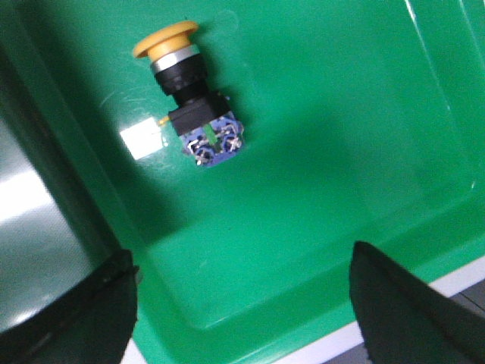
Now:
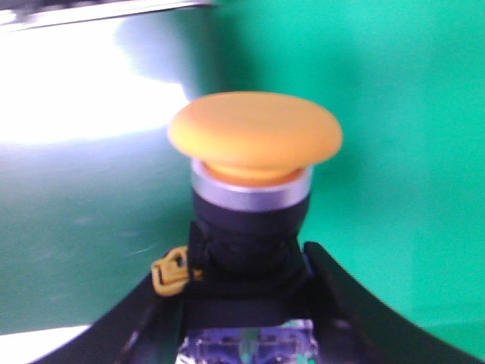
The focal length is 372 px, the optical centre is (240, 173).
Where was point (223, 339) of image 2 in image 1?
moved
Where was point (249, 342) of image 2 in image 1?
moved
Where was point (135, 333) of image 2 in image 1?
on the gripper
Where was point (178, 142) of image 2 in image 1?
moved
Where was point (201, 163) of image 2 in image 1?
moved
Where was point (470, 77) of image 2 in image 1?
out of view
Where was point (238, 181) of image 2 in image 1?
moved
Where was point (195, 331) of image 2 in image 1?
on the gripper
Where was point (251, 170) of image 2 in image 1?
moved
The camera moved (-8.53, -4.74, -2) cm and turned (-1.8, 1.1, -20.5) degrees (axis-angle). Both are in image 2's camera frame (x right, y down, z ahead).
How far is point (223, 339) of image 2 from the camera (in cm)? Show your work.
Same point in image 1: it moved, so can't triangulate
Depth by eye ≈ 9.4 cm
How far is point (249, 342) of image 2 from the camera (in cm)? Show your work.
Same point in image 1: it moved, so can't triangulate
Depth by eye ≈ 9.5 cm
